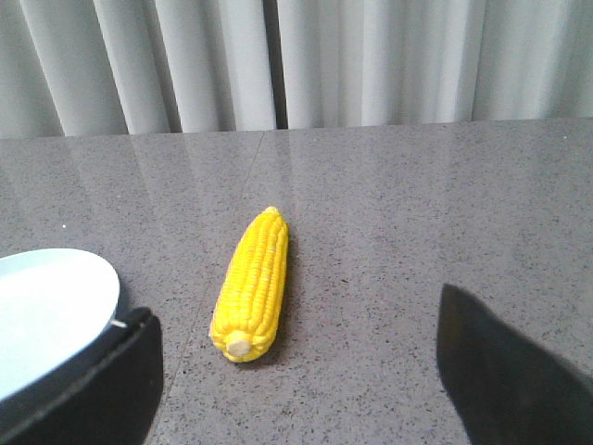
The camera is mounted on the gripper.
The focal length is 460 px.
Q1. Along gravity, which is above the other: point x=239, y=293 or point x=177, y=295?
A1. point x=239, y=293

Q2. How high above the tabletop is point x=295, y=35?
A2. 0.135 meters

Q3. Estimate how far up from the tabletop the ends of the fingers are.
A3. 0.181 meters

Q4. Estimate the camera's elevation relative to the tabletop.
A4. 0.270 meters

